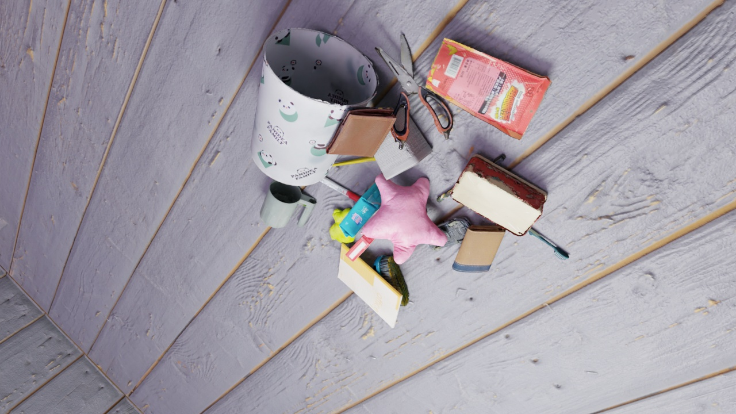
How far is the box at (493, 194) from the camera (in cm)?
102.3
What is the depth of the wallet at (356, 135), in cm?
100.2
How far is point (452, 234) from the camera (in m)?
1.141
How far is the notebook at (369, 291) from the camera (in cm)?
131.6
